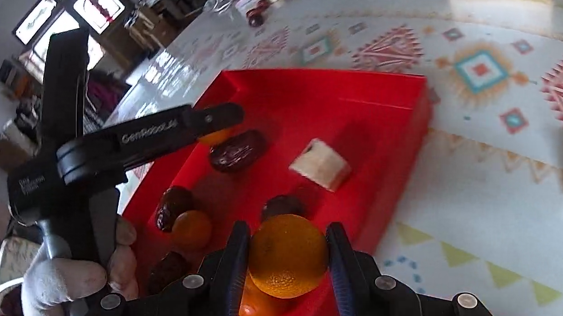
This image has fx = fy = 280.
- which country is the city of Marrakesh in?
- Morocco
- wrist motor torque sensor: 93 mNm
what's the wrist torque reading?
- 93 mNm
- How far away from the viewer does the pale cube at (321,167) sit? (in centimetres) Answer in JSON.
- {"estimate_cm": 16.7}
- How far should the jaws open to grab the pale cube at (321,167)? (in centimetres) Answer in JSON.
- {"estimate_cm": 3.3}
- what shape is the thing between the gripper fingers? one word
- Round
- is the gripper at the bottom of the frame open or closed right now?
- Closed around an object
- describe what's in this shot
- A gripper holds an orange fruit over a red box containing dark date-like items, small orange fruits and a pale block, on a patterned tablecloth.
